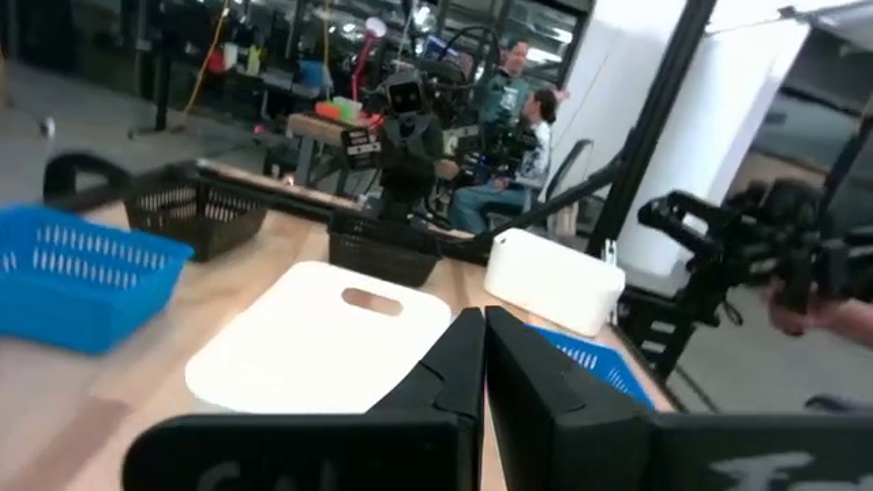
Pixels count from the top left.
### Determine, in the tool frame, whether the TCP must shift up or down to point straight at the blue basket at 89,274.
Go down.

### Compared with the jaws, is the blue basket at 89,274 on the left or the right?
Left.

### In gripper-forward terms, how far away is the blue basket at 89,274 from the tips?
10.5 inches in the pointing direction.

